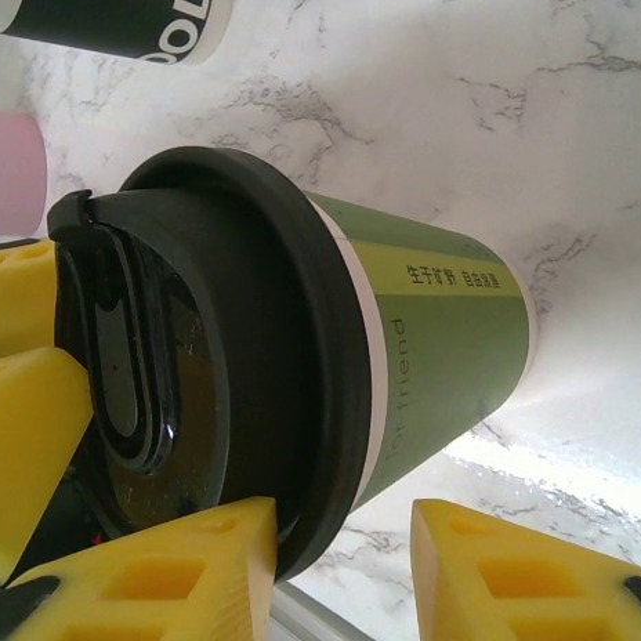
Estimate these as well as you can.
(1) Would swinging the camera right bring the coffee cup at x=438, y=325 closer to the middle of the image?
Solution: Yes
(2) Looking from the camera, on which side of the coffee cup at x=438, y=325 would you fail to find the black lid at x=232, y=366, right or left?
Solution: Right
